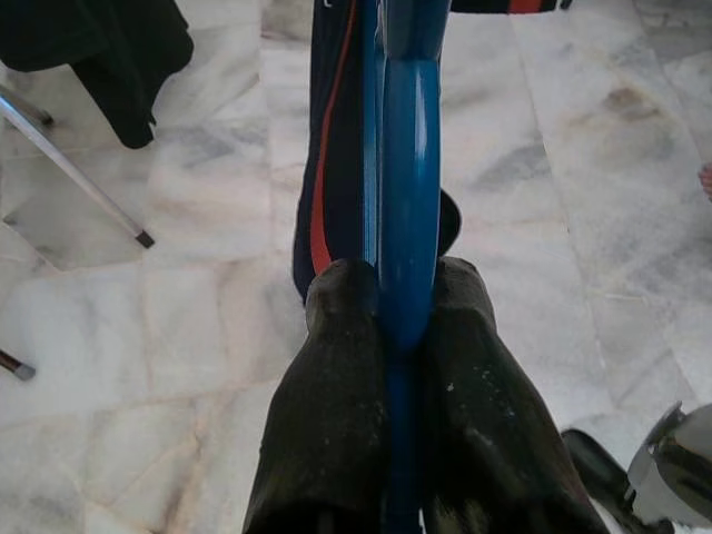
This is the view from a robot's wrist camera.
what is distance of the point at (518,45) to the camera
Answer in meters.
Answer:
about 1.04 m
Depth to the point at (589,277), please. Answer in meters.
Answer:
about 0.81 m
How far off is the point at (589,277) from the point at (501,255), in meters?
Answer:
about 0.16 m
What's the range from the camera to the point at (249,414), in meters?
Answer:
about 0.77 m
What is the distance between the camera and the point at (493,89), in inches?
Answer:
about 39 in
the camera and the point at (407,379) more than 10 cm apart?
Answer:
no
